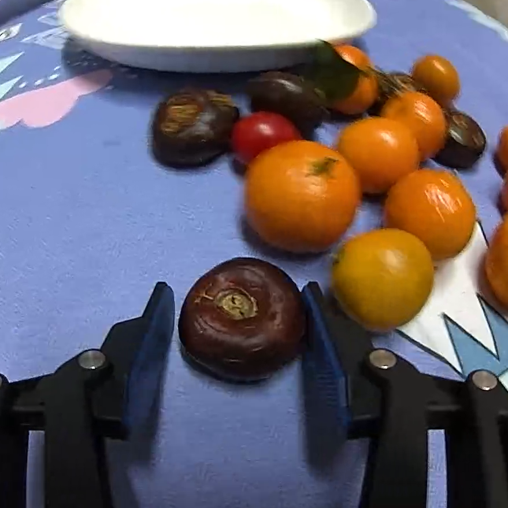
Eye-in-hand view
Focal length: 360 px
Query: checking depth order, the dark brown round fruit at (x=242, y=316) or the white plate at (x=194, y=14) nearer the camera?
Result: The dark brown round fruit.
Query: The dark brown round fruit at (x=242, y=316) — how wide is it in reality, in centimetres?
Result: Roughly 3.8 cm.
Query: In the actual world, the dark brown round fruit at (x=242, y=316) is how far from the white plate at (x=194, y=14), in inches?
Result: Roughly 10.6 in.
